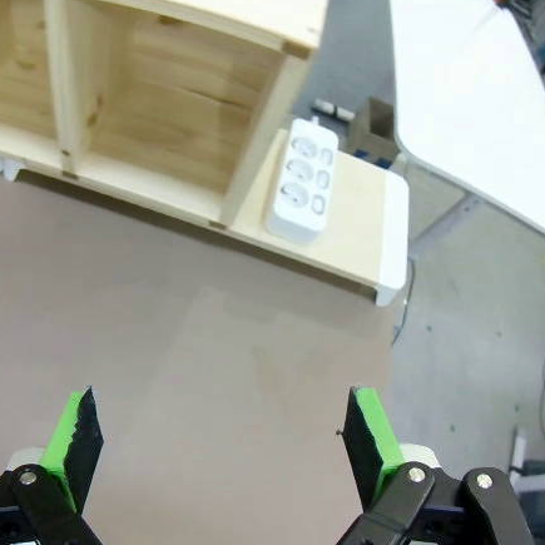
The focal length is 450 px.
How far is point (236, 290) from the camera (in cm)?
58.0
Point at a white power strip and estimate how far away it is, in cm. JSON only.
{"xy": [301, 204], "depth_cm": 54.2}
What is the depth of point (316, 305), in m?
0.595
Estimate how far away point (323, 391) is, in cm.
55.0
